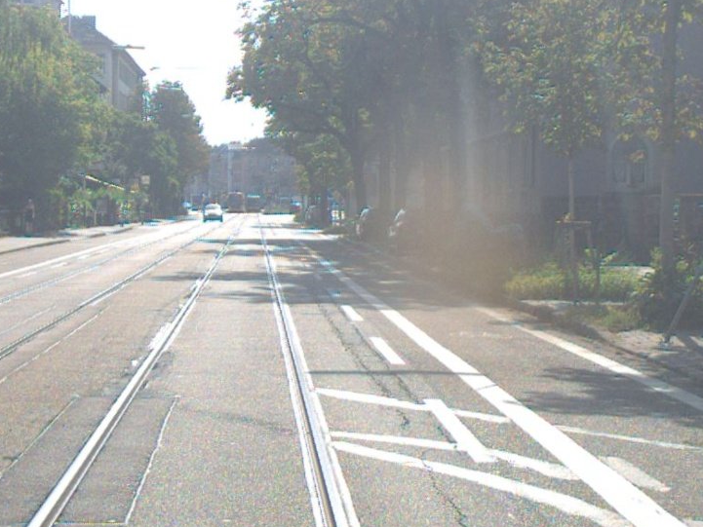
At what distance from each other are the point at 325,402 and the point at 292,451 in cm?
252

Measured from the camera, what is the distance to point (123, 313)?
2287cm

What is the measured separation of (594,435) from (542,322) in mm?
11470

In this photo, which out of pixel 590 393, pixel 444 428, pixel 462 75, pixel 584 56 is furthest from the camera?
pixel 462 75

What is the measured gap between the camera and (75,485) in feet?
28.2

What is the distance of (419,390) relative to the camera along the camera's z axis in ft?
44.2

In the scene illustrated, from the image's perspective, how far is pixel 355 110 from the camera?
7206 centimetres

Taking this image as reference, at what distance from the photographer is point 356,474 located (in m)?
9.24

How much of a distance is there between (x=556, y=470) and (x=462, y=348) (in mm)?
8472

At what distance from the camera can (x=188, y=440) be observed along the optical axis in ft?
34.1

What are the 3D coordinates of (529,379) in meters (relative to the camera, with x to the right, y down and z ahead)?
(1.64, 1.02, 14.62)

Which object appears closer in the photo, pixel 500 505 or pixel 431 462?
pixel 500 505

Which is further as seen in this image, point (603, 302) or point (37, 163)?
point (37, 163)

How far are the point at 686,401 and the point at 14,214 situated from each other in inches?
2449

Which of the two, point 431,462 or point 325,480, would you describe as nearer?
point 325,480

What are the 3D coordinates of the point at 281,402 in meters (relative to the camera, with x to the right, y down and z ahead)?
(-0.56, 1.05, 12.52)

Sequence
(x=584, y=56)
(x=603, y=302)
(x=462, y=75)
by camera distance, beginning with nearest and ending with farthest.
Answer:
(x=603, y=302)
(x=584, y=56)
(x=462, y=75)

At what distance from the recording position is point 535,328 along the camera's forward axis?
69.7 feet

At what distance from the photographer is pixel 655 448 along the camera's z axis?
34.3 ft

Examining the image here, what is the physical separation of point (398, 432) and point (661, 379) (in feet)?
16.1

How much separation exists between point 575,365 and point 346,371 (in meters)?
2.62

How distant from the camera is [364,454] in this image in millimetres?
9852

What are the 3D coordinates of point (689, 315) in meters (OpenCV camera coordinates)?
(4.32, 0.62, 20.39)
